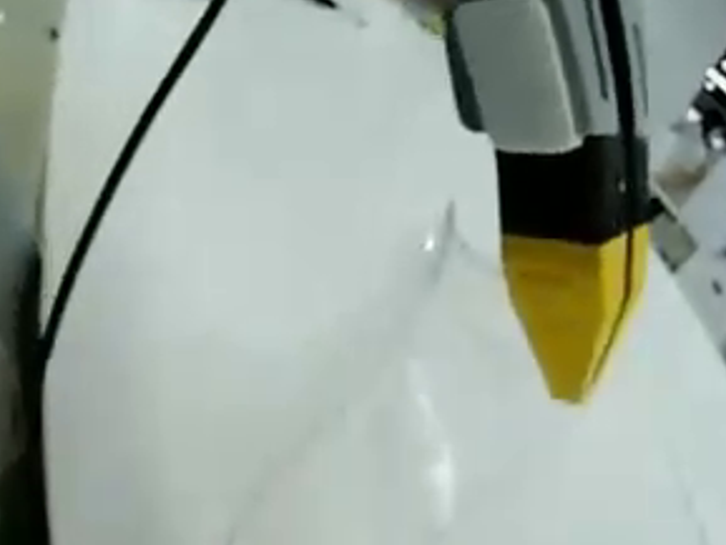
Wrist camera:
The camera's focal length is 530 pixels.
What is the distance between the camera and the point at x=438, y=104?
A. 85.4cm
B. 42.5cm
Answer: A. 85.4cm
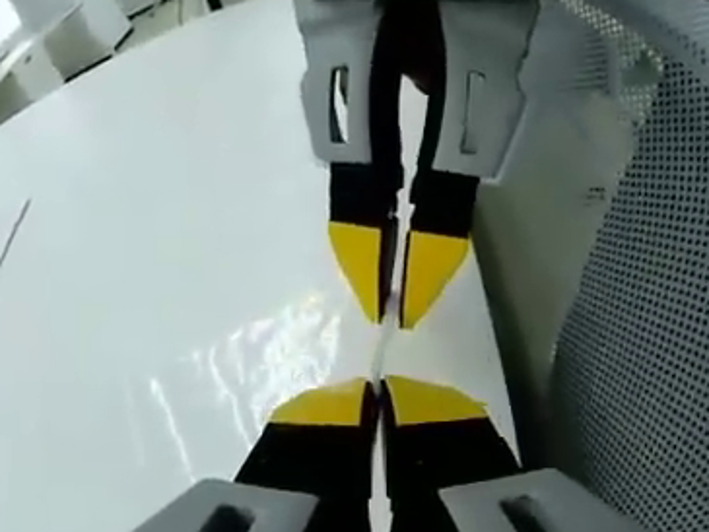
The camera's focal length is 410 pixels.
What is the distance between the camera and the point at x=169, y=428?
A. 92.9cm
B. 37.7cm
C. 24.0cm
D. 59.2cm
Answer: C. 24.0cm
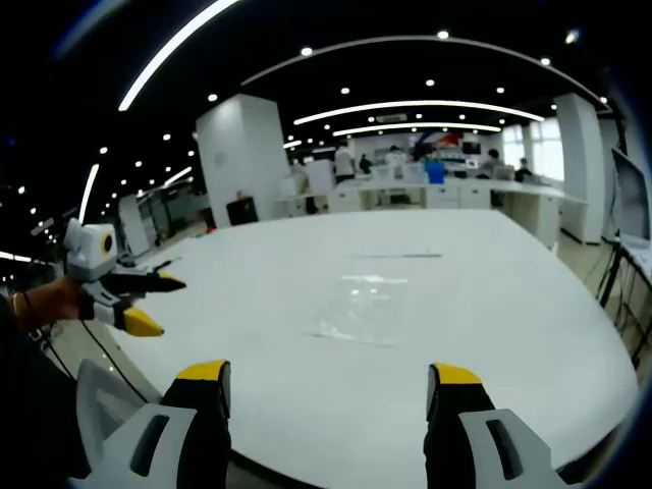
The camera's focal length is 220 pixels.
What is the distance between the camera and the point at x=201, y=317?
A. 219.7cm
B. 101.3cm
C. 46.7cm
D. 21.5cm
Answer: C. 46.7cm
